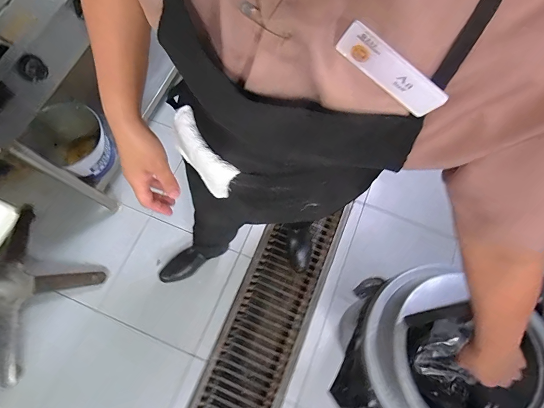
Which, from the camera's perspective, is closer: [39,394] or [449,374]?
[449,374]

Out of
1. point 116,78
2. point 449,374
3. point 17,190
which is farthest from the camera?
point 17,190

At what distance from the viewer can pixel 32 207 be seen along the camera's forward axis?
134.7cm

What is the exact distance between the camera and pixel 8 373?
112.1cm

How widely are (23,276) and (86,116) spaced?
25.61 inches

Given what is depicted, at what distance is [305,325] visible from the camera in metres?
1.245

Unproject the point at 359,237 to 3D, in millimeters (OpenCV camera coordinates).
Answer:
(376, 144, 1353)

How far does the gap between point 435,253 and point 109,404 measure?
1.349 metres

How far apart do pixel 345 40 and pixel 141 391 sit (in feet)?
4.422

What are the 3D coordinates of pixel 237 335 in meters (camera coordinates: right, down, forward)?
(-0.147, 0.562, 1.345)

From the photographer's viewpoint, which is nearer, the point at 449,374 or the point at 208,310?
the point at 449,374

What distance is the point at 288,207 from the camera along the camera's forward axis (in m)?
0.595

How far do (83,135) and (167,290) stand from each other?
669 millimetres

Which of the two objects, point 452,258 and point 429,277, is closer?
point 429,277

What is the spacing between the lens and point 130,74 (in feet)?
1.213

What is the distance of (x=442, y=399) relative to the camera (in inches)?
27.94

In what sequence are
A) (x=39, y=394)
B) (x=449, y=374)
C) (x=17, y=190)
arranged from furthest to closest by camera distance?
1. (x=17, y=190)
2. (x=39, y=394)
3. (x=449, y=374)

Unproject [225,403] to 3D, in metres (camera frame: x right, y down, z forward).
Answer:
(-0.190, 0.815, 1.290)

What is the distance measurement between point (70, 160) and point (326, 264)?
1.078m

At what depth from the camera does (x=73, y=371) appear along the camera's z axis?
45.59 inches

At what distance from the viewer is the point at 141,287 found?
48.68 inches

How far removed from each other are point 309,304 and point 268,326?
8.32 inches

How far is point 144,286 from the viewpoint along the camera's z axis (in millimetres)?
1237
